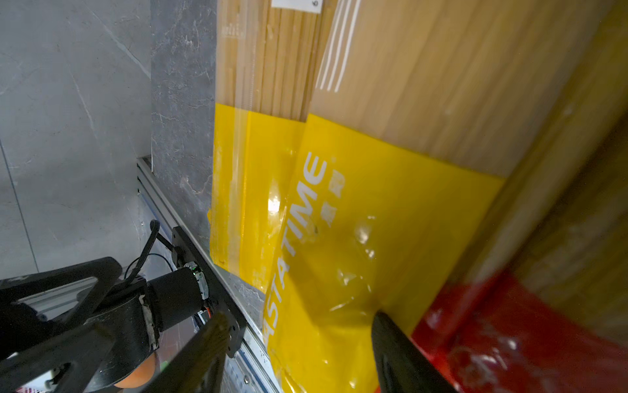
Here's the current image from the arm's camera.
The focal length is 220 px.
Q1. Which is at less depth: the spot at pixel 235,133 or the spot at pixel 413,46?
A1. the spot at pixel 413,46

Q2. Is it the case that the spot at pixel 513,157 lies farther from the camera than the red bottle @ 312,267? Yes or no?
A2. I can't tell, because I don't see any red bottle.

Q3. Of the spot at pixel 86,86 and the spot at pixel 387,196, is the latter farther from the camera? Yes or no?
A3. no

